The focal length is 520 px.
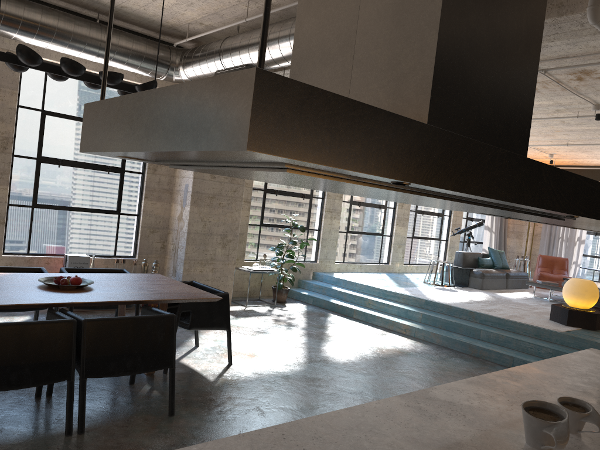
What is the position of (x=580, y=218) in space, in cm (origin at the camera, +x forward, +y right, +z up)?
(128, 69, 2)

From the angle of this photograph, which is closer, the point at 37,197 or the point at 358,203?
the point at 37,197

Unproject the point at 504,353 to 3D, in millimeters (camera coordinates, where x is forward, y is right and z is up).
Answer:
(6434, 2528, -1593)

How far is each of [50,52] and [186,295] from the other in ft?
13.3

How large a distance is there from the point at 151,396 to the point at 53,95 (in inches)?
177

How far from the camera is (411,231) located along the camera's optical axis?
1215 centimetres

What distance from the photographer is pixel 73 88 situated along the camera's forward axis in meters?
6.95

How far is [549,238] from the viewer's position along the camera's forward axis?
14.4 metres

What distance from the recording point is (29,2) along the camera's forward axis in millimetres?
5862

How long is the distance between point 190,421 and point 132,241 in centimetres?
441

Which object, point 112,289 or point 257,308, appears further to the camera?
point 257,308

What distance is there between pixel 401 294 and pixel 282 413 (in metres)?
4.72

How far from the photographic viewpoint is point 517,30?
1063 millimetres

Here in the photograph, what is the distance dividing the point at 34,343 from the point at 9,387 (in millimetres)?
288

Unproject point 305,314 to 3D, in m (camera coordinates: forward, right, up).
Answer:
(8.18, 0.09, -1.41)

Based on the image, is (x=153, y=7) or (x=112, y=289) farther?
(x=153, y=7)

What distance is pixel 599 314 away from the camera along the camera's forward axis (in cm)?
711

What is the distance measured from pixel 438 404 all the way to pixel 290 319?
5.73m

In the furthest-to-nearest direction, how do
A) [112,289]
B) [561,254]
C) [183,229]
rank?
[561,254] → [183,229] → [112,289]

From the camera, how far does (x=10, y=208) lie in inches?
260

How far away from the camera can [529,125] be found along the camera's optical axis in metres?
1.14

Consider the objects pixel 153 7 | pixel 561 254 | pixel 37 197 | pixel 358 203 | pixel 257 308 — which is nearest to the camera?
pixel 153 7

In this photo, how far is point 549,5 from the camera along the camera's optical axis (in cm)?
402
